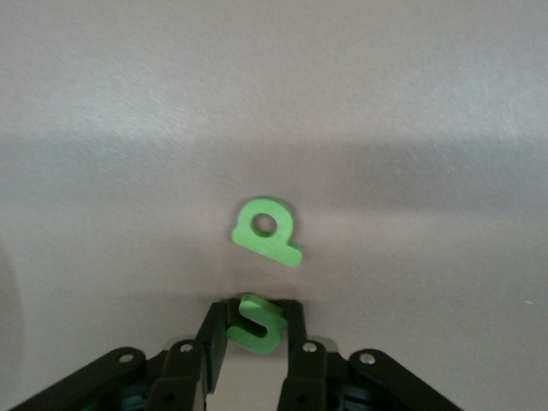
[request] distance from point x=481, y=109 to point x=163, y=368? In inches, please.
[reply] 6.1 inches
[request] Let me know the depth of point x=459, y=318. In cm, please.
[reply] 15.5 centimetres
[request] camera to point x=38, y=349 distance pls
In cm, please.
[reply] 17.0 centimetres
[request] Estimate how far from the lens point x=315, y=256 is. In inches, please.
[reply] 6.0 inches
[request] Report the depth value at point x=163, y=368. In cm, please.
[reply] 10.5 centimetres
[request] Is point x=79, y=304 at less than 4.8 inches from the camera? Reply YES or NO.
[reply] NO
